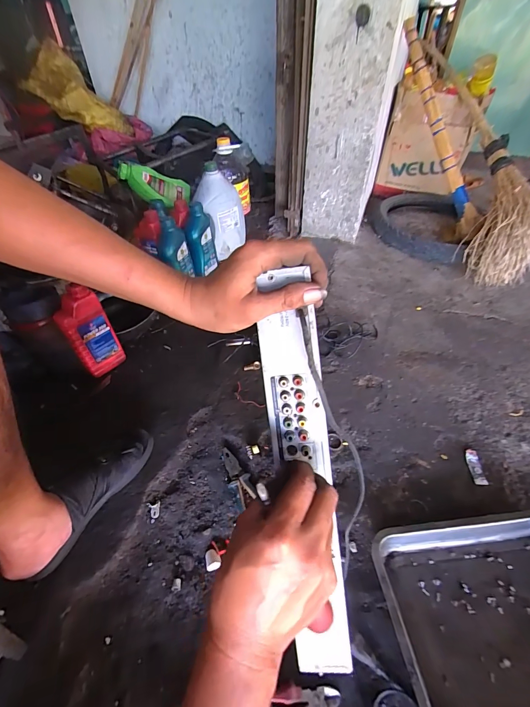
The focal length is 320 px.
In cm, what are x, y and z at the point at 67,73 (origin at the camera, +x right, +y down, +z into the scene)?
(-87.2, -123.8, 142.4)

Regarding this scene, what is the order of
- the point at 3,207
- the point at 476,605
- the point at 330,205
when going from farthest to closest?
the point at 330,205 → the point at 476,605 → the point at 3,207

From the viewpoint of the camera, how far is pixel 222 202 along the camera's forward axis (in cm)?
111.1

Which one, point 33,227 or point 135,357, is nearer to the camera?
point 33,227

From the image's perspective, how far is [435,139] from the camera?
3.756 feet

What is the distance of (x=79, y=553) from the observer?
54.4 centimetres

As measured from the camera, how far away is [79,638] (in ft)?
1.547

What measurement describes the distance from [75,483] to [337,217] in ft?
3.744

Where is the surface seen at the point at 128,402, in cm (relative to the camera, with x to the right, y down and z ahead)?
(-32.9, 11.7, 77.5)

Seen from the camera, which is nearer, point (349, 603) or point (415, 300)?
point (349, 603)

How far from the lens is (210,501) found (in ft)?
2.015

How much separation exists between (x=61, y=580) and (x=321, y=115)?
1313 millimetres

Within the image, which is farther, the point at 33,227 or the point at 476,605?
the point at 476,605

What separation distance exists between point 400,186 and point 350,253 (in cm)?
58.4

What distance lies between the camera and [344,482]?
641 mm

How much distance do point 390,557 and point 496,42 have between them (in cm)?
215.7

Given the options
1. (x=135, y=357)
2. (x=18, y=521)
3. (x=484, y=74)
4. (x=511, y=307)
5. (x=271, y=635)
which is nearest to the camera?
(x=271, y=635)

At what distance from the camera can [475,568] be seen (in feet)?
1.752

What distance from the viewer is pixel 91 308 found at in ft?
2.407

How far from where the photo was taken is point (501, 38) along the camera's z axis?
145.4 cm

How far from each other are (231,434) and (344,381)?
1.002ft

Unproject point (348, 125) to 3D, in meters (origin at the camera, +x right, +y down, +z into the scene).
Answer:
(0.258, -0.708, 1.001)

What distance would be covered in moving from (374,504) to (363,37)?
1.150 m
